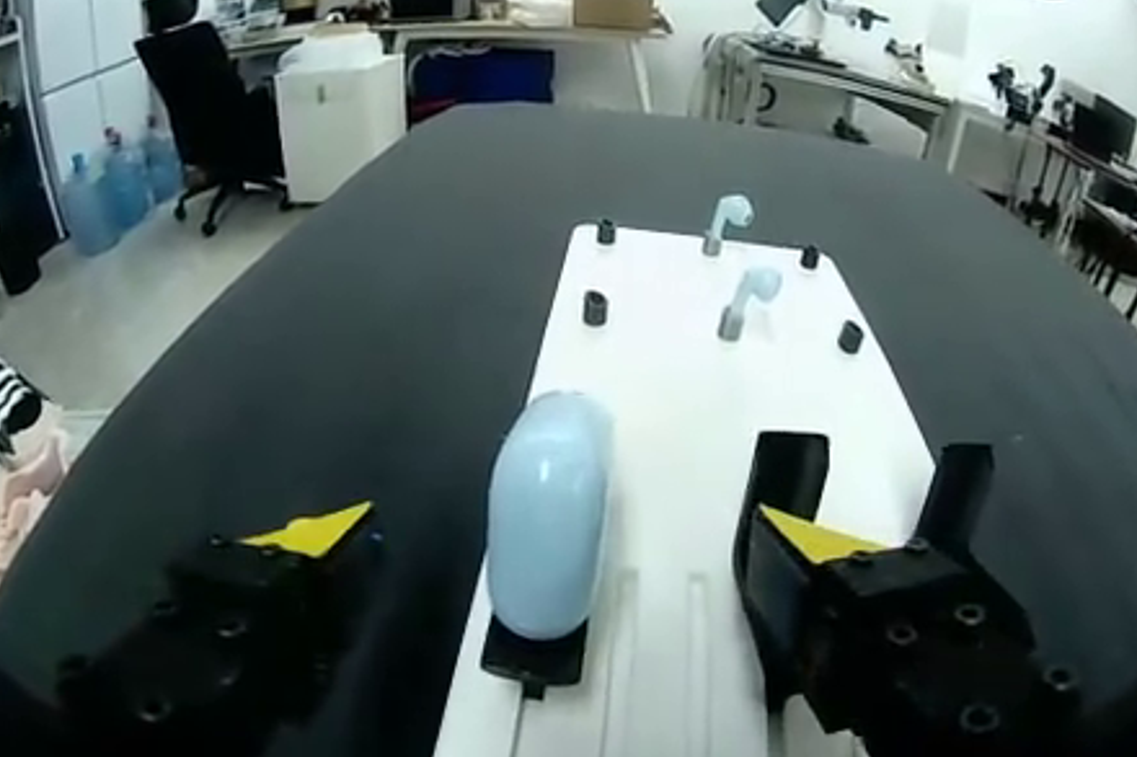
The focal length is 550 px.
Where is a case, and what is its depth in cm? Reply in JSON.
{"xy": [549, 510], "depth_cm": 9.6}
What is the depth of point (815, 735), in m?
0.094
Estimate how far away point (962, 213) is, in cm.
45.6
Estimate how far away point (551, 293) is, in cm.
27.5
